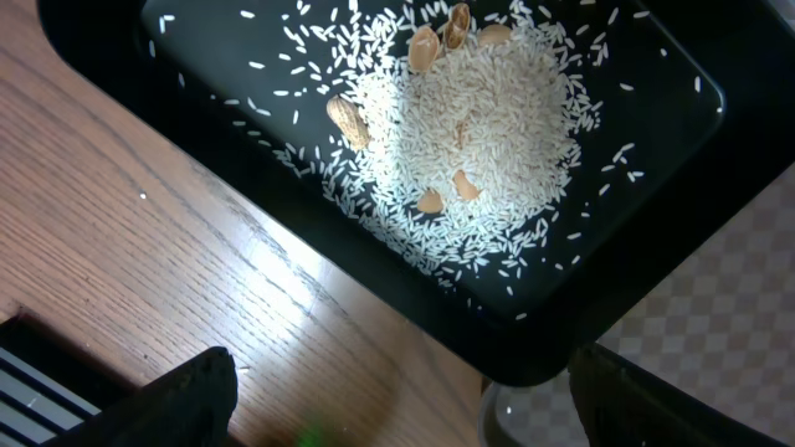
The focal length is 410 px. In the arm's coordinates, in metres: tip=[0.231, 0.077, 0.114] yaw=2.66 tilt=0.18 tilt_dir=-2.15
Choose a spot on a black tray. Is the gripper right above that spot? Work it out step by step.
Black tray: pixel (716, 154)
Going straight down, the gripper lands at: (395, 225)
Gap right in the picture ~ 0.156 m
Gap up in the picture ~ 0.040 m
Picture right, in the arm's axes = (cos(yaw), sin(yaw)) = (cos(2.66), sin(2.66)) = (-0.886, 0.463)
Picture up, in the arm's axes = (-sin(yaw), cos(yaw)) = (-0.463, -0.886)
Move = gap right * picture right + gap up * picture up = 0.156 * (-0.886, 0.463) + 0.040 * (-0.463, -0.886) = (-0.157, 0.037) m
New position = tip + move = (0.231, 0.077) + (-0.157, 0.037) = (0.074, 0.114) m
Length of the move = sqrt((-0.157)**2 + 0.037**2) = 0.161 m
Lined up (within 0.02 m)? 0.161 >= 0.02, so no
